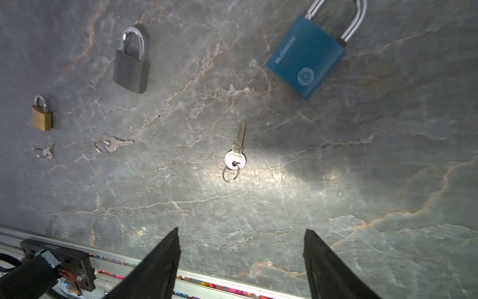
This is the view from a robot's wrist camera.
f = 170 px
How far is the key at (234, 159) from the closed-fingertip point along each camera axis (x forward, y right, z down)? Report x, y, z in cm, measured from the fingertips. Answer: (6.2, -0.5, -3.7)
